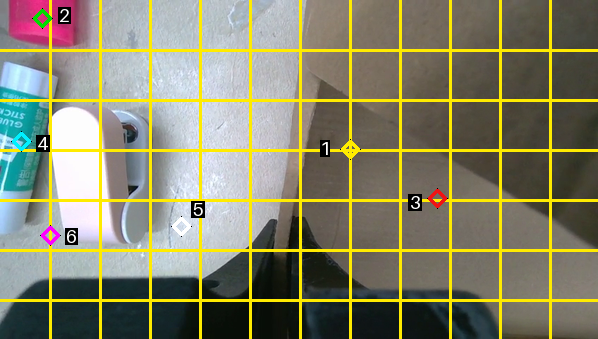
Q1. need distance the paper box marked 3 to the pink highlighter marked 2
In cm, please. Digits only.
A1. 21.7

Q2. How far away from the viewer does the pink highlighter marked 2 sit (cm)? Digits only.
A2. 14.2

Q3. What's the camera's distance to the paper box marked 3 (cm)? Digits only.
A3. 16.8

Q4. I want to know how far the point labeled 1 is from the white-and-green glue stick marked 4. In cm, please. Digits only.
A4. 16.0

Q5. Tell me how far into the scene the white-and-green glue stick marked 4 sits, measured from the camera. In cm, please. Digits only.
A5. 14.3

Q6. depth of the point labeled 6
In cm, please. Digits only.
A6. 16.2

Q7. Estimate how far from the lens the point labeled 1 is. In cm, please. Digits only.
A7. 16.1

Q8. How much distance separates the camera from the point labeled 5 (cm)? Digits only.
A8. 16.7

